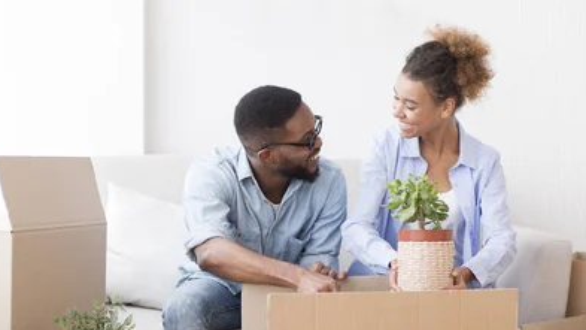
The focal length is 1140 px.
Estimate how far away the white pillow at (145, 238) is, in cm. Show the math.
Edges: (145, 194), (145, 308)
Actual size: about 29.0 cm
Size in pixels = 308 - 194 = 114 px
Distance from the camera = focal length * actual size / size in pixels = 1140 * 29.0 / 114 = 290.0 cm
